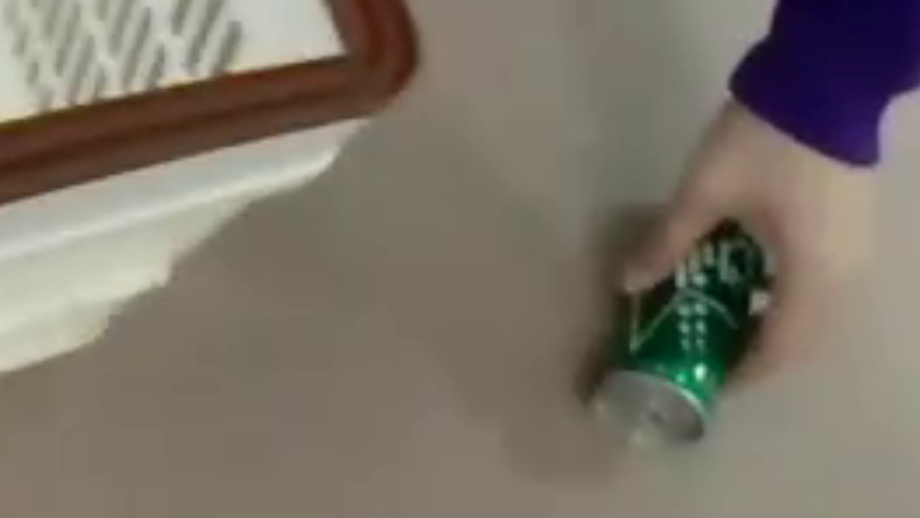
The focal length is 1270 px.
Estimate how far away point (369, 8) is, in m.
0.269
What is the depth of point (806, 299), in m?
0.526
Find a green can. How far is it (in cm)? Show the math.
Location: (683, 330)
Endpoints: (629, 432), (736, 227)
Size in the image = sqrt((736 - 629)^2 + (432 - 227)^2) = 231 px
True size ≈ 9.8 cm
Distance = focal length * true size / size in the image = 1270 * 9.8 / 231 = 53.9 cm
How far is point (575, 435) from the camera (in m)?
0.534
